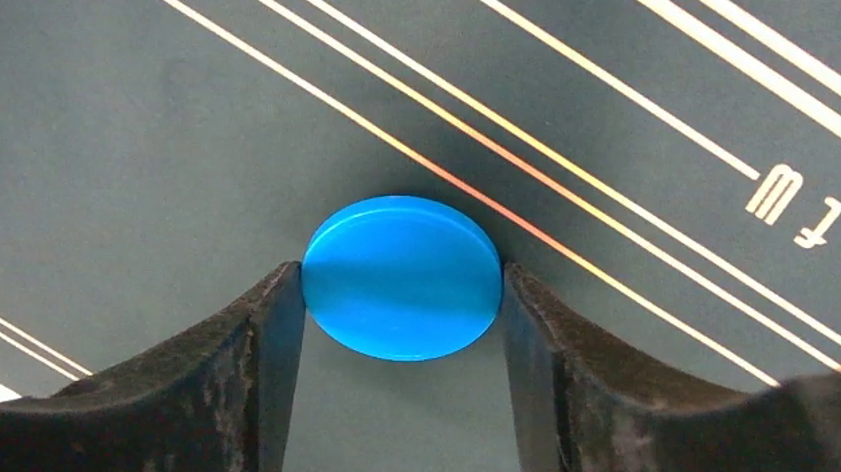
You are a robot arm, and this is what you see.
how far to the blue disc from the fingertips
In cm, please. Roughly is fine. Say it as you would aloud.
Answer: One centimetre
